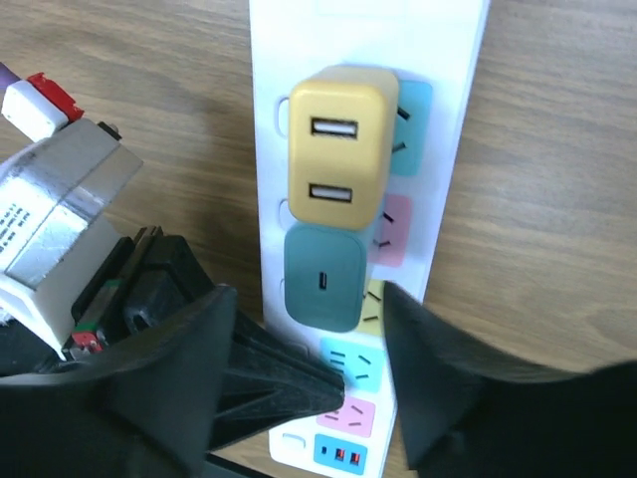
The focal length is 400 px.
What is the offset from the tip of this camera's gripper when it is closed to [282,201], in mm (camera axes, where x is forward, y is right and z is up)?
(18, -11, 36)

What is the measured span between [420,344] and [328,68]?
86 millimetres

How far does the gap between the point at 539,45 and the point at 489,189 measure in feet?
0.189

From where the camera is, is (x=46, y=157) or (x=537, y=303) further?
(x=537, y=303)

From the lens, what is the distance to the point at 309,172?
10.8 cm

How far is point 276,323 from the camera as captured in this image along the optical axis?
0.675 feet

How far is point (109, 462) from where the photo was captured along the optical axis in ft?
0.213

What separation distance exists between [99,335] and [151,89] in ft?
0.397

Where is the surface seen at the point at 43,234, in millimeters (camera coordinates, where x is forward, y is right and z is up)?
(108, -77, 2)

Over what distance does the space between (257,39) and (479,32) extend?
7.3 centimetres

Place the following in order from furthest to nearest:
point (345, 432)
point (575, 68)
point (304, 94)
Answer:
point (345, 432)
point (575, 68)
point (304, 94)

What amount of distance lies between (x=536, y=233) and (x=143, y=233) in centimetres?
18.4

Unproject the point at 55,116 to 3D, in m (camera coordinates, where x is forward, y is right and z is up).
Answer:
(0.120, -0.082, 0.039)

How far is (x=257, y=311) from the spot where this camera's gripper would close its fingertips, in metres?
0.106

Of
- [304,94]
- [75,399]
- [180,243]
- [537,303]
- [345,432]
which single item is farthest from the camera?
[345,432]

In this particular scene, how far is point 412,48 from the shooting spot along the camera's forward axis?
0.125 metres

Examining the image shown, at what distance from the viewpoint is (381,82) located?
0.339ft

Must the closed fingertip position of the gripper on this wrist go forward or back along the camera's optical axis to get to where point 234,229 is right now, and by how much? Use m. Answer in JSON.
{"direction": "forward", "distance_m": 0.071}

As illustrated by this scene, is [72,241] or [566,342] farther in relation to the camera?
[566,342]

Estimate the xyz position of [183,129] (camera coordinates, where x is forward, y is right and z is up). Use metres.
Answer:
(0.196, -0.069, 0.056)

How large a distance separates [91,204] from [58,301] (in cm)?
4.3

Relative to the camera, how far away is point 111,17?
0.177 m

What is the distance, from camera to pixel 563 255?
17.7 cm

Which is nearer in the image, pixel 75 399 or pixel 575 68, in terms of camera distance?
pixel 75 399

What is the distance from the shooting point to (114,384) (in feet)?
0.207

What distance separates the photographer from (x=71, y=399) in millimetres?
52

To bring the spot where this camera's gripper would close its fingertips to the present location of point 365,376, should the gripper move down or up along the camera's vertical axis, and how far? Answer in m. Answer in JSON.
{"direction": "down", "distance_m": 0.052}
